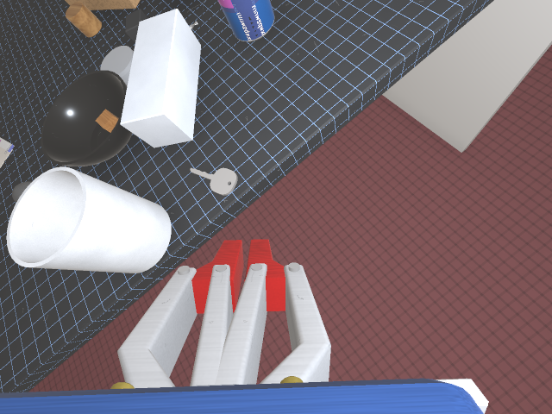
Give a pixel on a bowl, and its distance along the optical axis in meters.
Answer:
(79, 125), 0.333 meters

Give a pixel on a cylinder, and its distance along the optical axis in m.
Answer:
[119, 62], 0.328 m

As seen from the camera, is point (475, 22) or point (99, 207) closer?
point (99, 207)

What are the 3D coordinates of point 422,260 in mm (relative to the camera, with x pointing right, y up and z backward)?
(487, -177, -854)

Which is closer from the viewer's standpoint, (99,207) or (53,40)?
(99,207)

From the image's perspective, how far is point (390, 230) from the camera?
0.91 metres

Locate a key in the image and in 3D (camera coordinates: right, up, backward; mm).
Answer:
(220,180), at (-56, 27, -260)

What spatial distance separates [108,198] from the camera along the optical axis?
20.0cm

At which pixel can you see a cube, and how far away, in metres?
[107,120], 0.307 metres

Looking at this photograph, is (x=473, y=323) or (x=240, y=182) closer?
(x=240, y=182)

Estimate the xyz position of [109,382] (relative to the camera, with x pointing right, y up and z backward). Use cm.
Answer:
(-67.5, -71.4, -104.4)

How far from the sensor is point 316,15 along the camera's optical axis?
0.955 ft

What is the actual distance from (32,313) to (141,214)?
195 mm

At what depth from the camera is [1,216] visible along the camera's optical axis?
349 millimetres

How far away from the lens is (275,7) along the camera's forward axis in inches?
12.35

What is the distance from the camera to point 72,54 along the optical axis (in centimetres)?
41.5

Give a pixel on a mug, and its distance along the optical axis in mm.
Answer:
(99, 231), 190 mm

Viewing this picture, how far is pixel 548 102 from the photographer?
0.88 meters

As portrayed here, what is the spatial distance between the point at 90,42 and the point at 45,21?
0.550ft

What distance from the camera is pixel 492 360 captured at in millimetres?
733

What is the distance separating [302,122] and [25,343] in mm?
376

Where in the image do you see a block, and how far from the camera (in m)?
(163, 81), 0.257 m

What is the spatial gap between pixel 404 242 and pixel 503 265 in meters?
0.28
